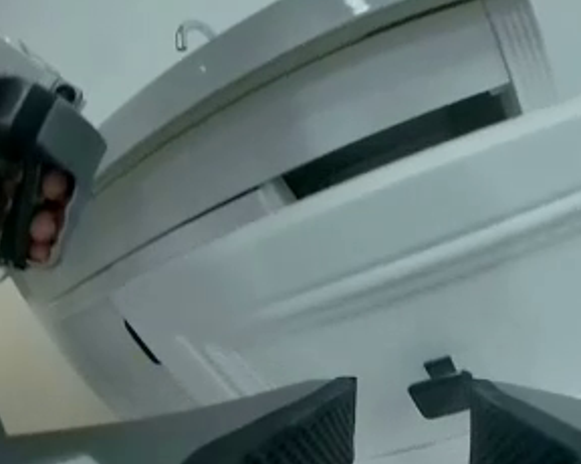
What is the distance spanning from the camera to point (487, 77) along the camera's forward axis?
0.24 meters

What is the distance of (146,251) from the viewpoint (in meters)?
0.41

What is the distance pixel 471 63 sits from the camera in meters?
0.24

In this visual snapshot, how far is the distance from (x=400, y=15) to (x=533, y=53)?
14.0 centimetres

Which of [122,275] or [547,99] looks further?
[122,275]

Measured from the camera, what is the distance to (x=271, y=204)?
34.4 cm

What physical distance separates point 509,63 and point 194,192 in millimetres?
360

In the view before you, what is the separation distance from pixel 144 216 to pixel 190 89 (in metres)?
0.17

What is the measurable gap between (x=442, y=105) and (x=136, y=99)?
0.31 metres

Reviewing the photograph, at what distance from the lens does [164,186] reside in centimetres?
36.6

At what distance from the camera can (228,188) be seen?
346 millimetres

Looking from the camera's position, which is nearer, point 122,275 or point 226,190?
point 226,190

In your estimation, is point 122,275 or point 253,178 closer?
point 253,178

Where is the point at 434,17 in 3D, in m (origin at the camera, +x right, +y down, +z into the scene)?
(0.124, -0.215, 0.240)

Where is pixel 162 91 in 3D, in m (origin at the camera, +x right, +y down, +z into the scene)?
(-0.130, -0.132, 0.296)

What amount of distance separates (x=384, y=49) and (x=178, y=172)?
25.4 centimetres

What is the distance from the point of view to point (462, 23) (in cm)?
23.1

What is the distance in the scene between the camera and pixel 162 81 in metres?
0.29

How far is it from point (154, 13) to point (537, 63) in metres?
1.01

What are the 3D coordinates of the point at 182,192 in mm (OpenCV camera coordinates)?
(-123, -43, 362)

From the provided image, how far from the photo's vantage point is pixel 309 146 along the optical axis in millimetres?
321
